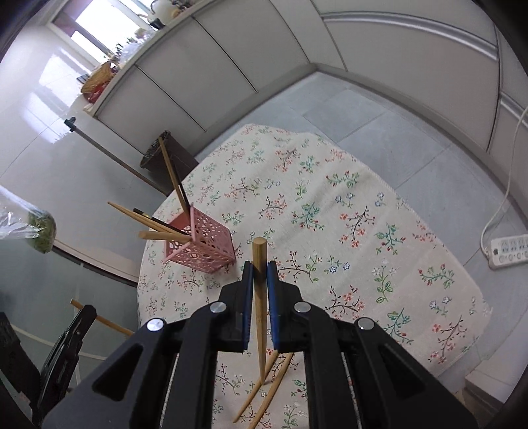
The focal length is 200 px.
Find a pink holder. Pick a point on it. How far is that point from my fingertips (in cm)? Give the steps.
Where the fingertips would meet: at (262, 274), depth ≈ 12.9 cm
Pink holder: at (210, 250), depth ≈ 31.1 cm
Forward = object depth − fingertip depth = 31.1 − 12.9 = 18.2 cm
Right of the fingertips ≈ -8.0 cm
Down from the fingertips ≈ 1.5 cm
Total distance = √(forward² + right² + down²) = √(18.2² + (-8.0)² + 1.5²) = 19.9 cm
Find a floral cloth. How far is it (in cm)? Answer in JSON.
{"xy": [358, 253], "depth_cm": 23.8}
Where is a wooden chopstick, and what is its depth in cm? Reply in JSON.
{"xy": [274, 356], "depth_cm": 22.7}
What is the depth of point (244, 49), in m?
0.843
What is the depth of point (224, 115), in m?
1.139
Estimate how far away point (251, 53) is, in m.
0.876
